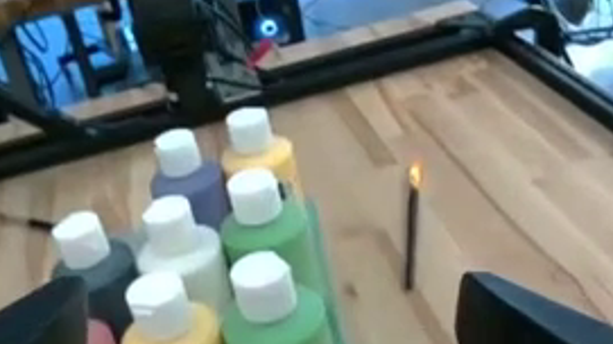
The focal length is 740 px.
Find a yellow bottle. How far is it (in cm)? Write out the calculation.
Position in the image: (261, 150)
Edge pixels: (225, 152), (292, 152)
Size in the image = 292 - 225 = 67 px
Physical size ~ 4.5 cm
Depth = focal length * physical size / size in the image = 740 * 4.5 / 67 = 49.7 cm
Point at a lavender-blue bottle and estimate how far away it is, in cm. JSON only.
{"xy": [191, 177], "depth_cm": 47.6}
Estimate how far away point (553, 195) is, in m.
0.603
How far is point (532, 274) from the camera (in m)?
0.527
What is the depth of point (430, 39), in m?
0.895
